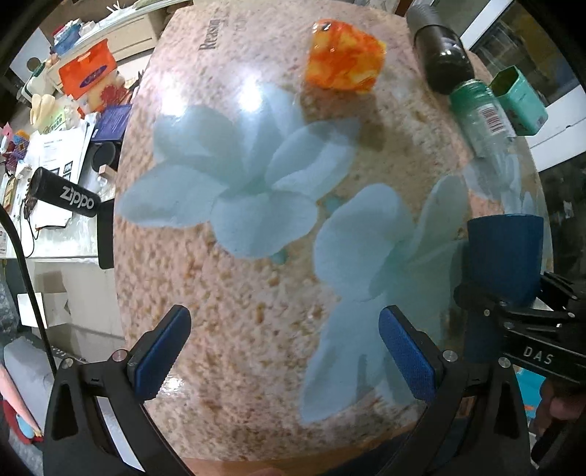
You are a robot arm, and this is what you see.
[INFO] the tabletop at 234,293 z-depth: 14.2 centimeters.
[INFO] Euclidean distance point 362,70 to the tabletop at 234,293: 18.5 centimeters.
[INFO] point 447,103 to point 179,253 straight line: 32.8 centimeters.
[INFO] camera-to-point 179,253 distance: 14.1 centimeters.
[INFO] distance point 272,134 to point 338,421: 23.4 centimeters.
